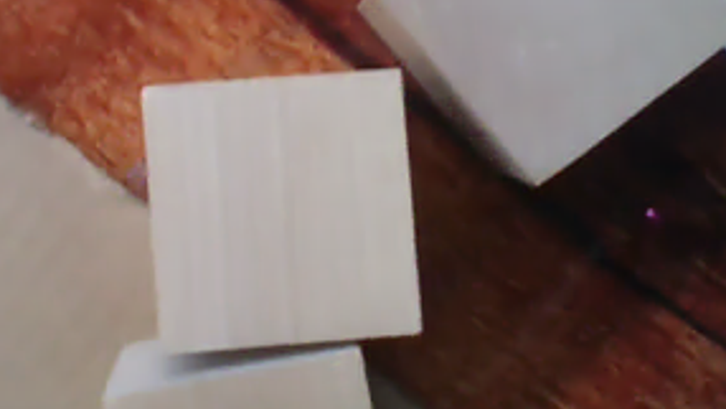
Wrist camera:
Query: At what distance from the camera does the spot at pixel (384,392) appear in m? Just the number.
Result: 0.324
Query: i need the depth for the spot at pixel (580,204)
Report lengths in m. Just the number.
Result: 0.325
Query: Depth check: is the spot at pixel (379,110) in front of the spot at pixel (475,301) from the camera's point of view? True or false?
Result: true
